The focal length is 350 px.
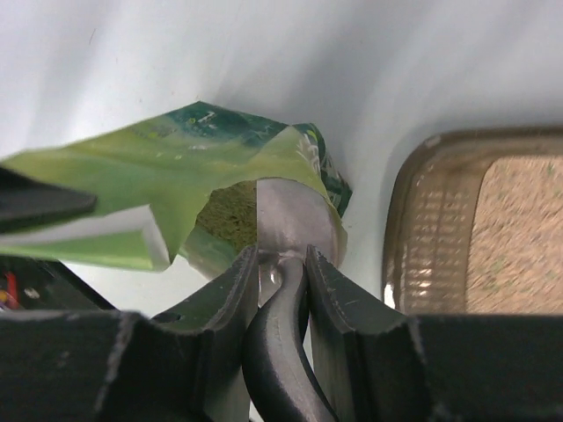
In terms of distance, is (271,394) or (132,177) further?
(132,177)

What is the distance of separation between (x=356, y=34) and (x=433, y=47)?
0.084 m

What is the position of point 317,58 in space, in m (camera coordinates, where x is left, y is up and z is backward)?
(-0.037, 0.181, -0.400)

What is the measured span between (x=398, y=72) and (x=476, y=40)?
3.22 inches

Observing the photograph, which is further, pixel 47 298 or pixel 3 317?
pixel 47 298

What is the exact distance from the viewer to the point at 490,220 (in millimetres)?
352

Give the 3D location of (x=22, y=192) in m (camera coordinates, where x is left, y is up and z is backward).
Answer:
(0.126, 0.010, -0.163)

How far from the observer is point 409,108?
1.231 feet

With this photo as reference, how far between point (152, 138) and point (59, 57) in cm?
37.6

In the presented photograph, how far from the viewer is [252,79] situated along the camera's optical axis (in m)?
0.422

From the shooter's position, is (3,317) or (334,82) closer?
(3,317)

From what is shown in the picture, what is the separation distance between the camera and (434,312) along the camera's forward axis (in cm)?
31.1

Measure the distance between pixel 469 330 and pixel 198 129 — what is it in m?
0.284

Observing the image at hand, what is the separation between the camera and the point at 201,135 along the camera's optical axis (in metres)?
0.278

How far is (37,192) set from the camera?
0.545 feet

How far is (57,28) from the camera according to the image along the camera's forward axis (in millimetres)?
497

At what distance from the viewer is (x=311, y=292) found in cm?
11.6

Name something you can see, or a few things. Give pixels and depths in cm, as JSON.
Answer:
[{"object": "silver metal scoop", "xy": [295, 215], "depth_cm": 16.4}]
